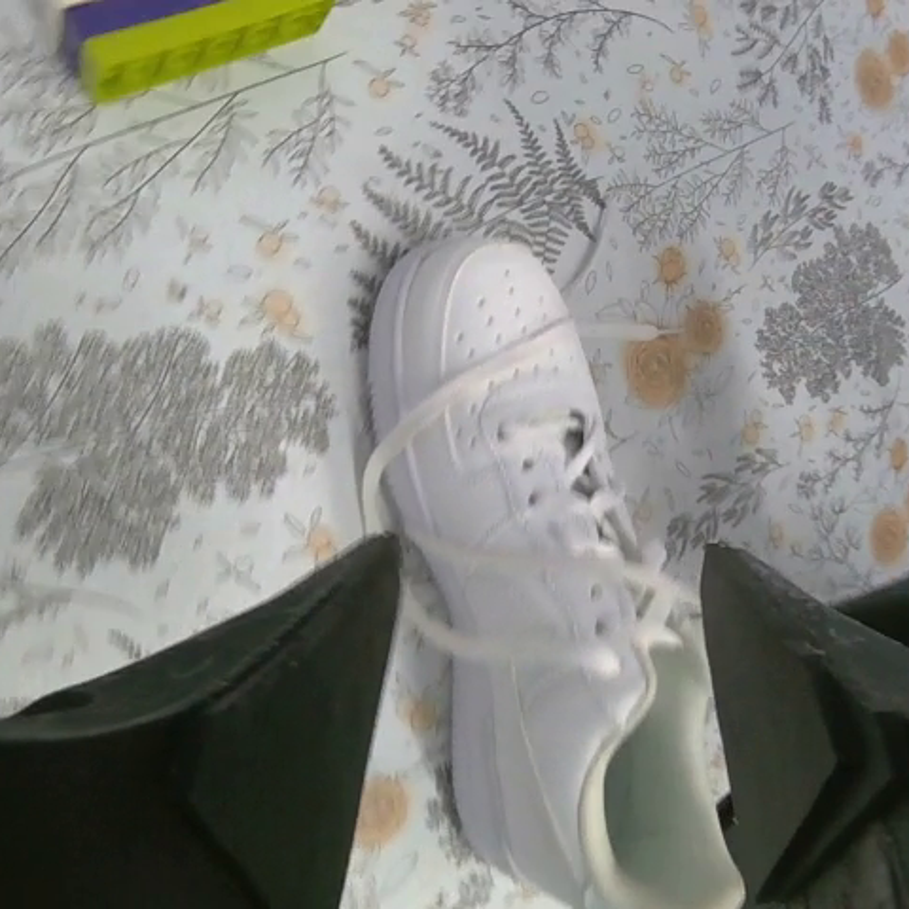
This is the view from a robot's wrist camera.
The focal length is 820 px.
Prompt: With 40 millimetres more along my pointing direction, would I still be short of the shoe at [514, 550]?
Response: yes

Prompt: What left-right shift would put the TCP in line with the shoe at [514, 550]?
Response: left: 16 millimetres

